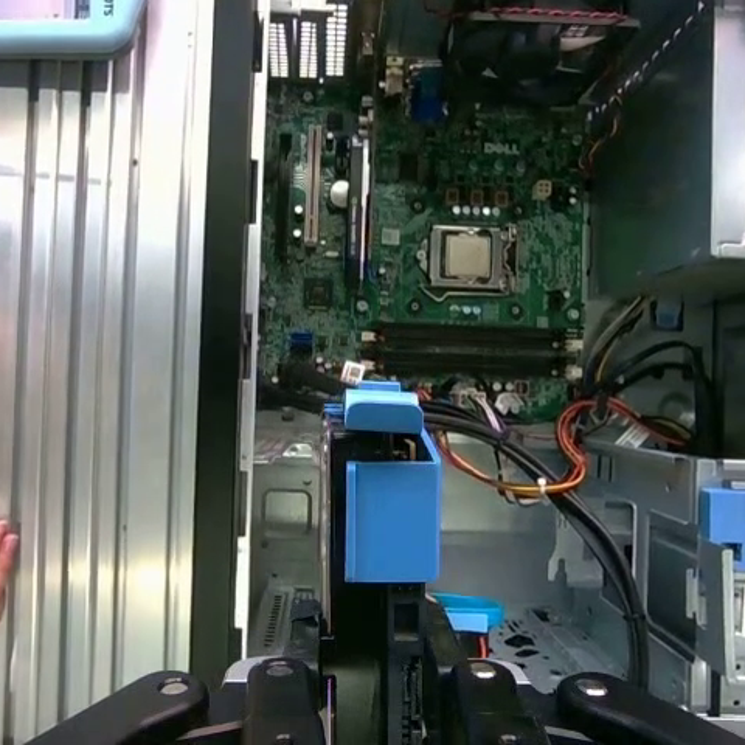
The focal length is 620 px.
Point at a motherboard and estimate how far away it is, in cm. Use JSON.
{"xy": [424, 228], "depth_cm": 45.2}
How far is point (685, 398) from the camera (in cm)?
46.4
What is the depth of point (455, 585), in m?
0.464
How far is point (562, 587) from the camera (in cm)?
46.4
